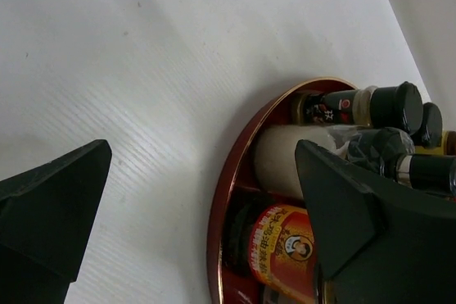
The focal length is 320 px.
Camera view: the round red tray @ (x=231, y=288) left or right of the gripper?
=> Aligning the TCP with the round red tray @ (x=231, y=288) requires a shift to the right.
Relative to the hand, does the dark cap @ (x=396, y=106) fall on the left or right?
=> The dark cap @ (x=396, y=106) is positioned to the gripper's right.
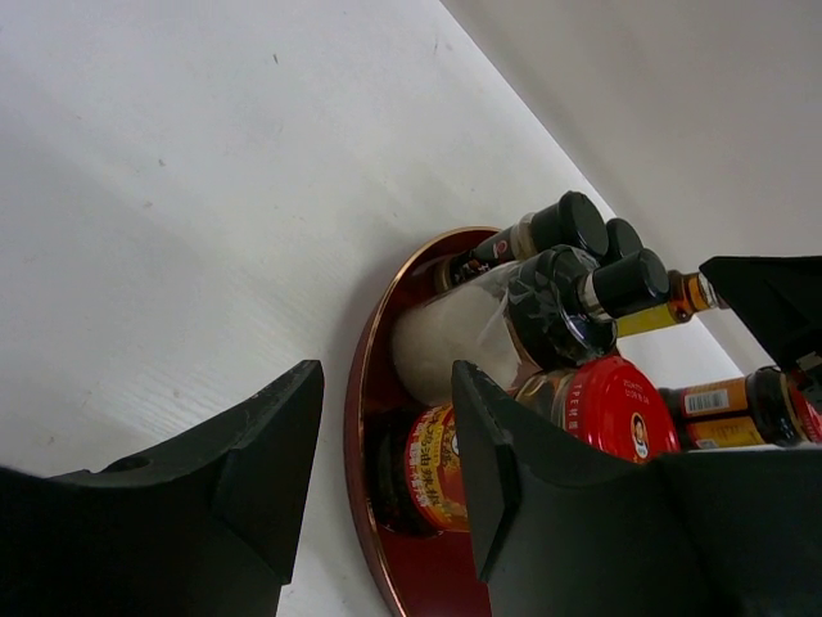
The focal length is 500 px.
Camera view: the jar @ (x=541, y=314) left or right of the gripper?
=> Aligning the TCP with the jar @ (x=541, y=314) requires a shift to the right.
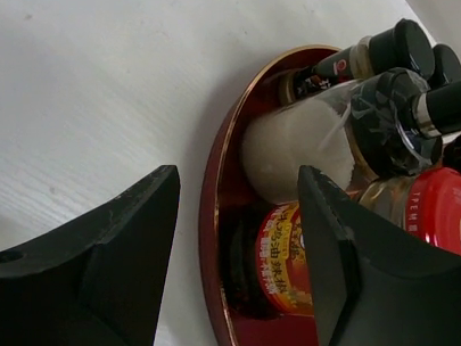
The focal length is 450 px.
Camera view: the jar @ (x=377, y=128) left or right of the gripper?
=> Aligning the TCP with the jar @ (x=377, y=128) requires a shift to the right.
